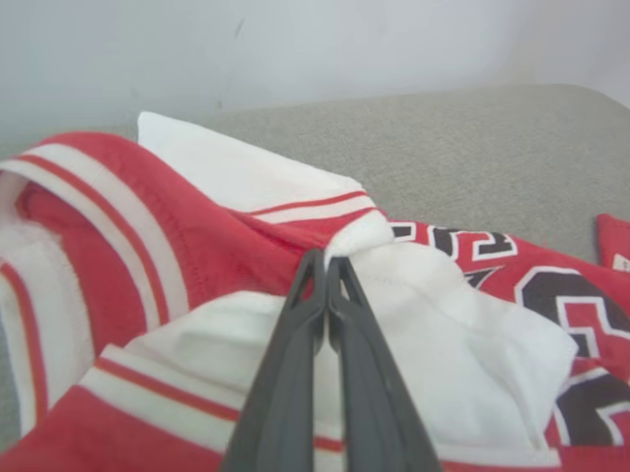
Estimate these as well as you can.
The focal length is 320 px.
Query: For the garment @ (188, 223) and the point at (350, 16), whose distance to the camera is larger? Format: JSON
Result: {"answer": "point at (350, 16)"}
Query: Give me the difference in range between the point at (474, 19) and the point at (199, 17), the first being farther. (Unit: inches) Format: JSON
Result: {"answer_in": 5.9}
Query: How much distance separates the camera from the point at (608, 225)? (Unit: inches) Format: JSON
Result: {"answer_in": 8.6}
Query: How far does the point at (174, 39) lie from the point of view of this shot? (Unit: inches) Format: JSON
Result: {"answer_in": 13.6}
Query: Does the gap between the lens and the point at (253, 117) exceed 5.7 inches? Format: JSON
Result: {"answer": true}
